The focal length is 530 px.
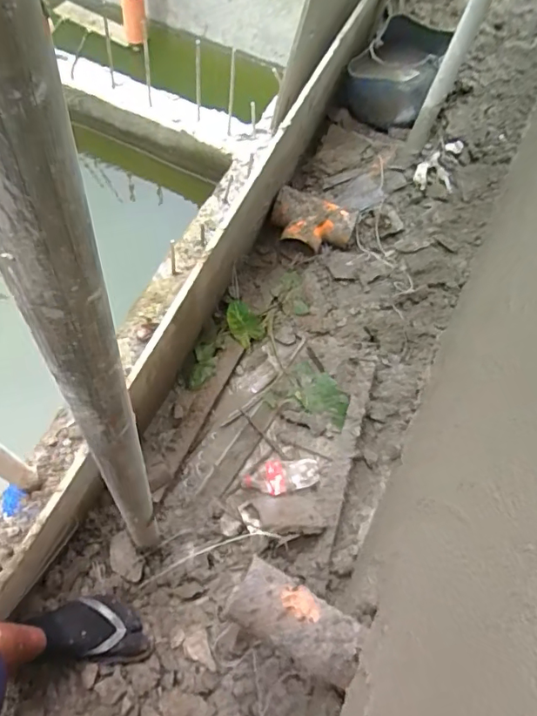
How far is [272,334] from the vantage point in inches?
58.21

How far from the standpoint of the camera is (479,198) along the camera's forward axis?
5.499 feet

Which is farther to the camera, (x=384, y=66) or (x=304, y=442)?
(x=384, y=66)

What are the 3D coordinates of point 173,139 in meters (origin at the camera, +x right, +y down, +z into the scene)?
(-0.324, -0.743, 1.743)

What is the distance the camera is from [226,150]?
5.541 feet

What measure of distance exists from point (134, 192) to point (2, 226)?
180.8 centimetres

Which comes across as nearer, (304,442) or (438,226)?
(304,442)

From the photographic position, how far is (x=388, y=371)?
144.0 centimetres

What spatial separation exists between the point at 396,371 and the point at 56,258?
129.5 centimetres

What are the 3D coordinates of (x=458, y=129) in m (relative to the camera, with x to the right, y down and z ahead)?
(0.628, -0.764, 1.780)

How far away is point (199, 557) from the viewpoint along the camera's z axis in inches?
47.53

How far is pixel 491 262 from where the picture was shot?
1426 mm

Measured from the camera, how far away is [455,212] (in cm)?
165.6

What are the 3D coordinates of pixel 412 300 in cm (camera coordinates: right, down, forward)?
(40.6, -16.4, 152.8)

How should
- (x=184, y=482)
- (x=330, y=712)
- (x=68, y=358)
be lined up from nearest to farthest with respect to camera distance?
(x=68, y=358)
(x=330, y=712)
(x=184, y=482)

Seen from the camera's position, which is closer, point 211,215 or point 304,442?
point 304,442

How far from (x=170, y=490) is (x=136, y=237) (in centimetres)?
108.7

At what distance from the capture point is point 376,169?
170.3cm

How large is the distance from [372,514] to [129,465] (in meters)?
0.924

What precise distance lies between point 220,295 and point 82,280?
120.7 cm

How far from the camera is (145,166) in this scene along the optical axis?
73.67 inches

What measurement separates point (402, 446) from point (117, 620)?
76.2cm

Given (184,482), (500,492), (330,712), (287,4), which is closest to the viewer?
(500,492)
